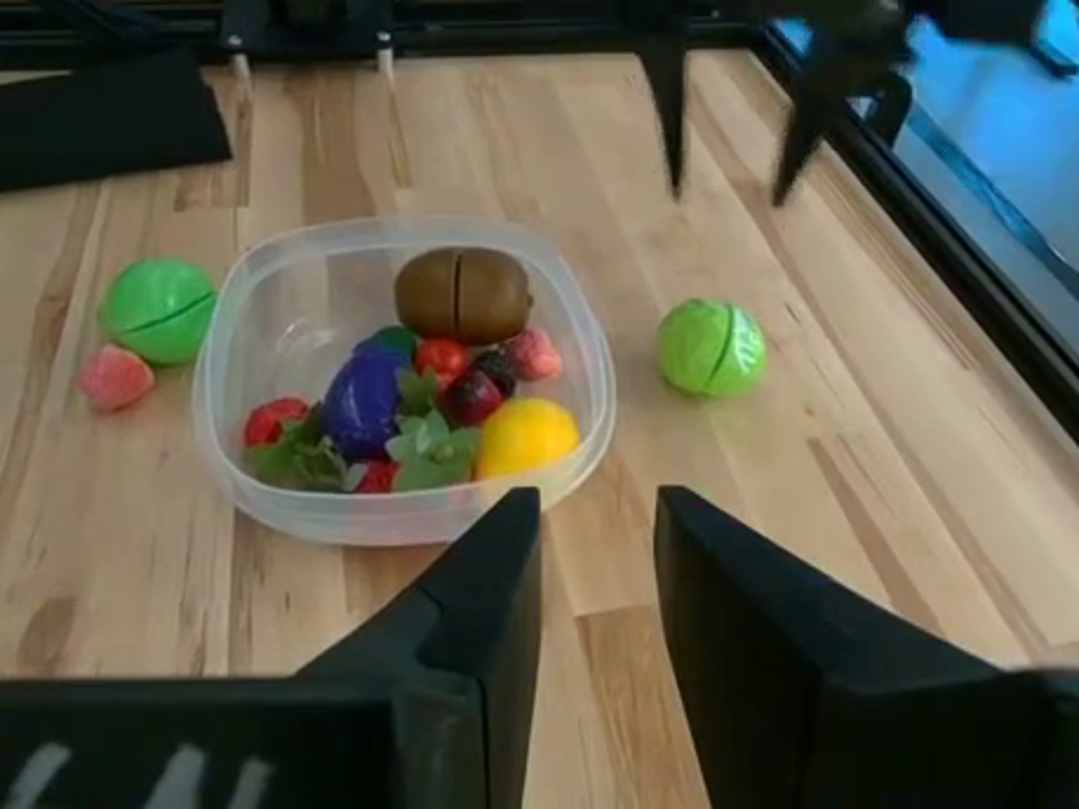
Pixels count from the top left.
Estimate, in the real 3D scene, the distance from the pink strawberry at column 114, row 379 to the brown kiwi at column 464, row 288. Give it in cm.
Answer: Measured point to point, the pink strawberry at column 114, row 379 and the brown kiwi at column 464, row 288 are 16.2 cm apart.
I'm curious how long the brown kiwi at column 464, row 288 is. Give it in cm.
Answer: The physical length of the brown kiwi at column 464, row 288 comes to roughly 6.4 cm.
Which one is more distant from the lens: the brown kiwi at column 464, row 288 or the yellow lemon at column 523, row 440?
Answer: Ranking the brown kiwi at column 464, row 288 and the yellow lemon at column 523, row 440 by depth, the farther comes out as the brown kiwi.
How wide does the brown kiwi at column 464, row 288 measure in cm?
Answer: The brown kiwi at column 464, row 288 is roughly 4.6 cm across.
Can you estimate how wide the pink strawberry at column 114, row 379 actually is in cm?
Answer: The width of the pink strawberry at column 114, row 379 is 2.8 cm.
